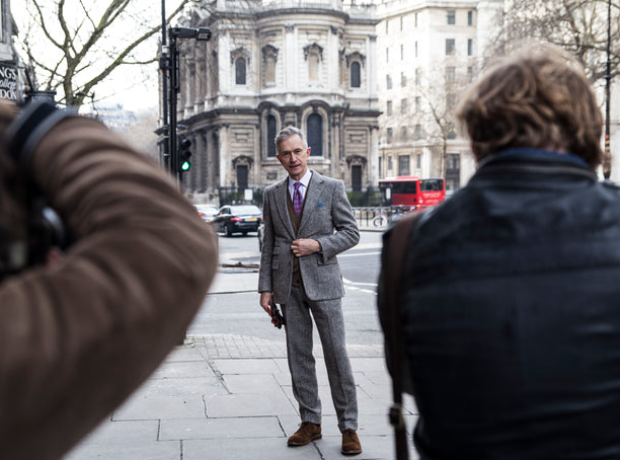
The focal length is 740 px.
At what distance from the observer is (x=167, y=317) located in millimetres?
1002

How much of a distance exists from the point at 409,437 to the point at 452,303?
3.80 meters

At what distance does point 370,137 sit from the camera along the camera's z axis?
68535mm

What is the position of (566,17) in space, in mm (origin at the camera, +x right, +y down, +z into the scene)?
(10967, -9064, 31463)

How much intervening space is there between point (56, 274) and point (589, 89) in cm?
117

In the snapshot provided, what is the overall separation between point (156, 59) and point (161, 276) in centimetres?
2187

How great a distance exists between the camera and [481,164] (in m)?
1.58

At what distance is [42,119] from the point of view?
1.11 meters

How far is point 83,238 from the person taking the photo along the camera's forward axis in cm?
104

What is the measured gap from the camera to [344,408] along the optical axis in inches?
192

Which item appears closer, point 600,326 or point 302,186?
point 600,326

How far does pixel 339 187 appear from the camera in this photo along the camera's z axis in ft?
17.1

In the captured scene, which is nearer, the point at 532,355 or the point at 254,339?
the point at 532,355

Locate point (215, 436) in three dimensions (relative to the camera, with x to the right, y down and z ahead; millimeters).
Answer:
(-667, 1451, 5193)

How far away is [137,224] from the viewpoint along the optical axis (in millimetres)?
1004

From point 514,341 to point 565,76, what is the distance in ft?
1.91

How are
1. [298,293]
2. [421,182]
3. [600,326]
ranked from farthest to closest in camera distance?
[421,182], [298,293], [600,326]

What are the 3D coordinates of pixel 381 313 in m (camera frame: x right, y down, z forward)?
(0.17, 0.20, 1.75)

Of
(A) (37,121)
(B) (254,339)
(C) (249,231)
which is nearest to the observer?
(A) (37,121)

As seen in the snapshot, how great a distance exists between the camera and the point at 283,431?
17.5ft

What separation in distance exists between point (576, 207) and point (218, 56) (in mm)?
66895

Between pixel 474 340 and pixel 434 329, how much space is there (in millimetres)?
93
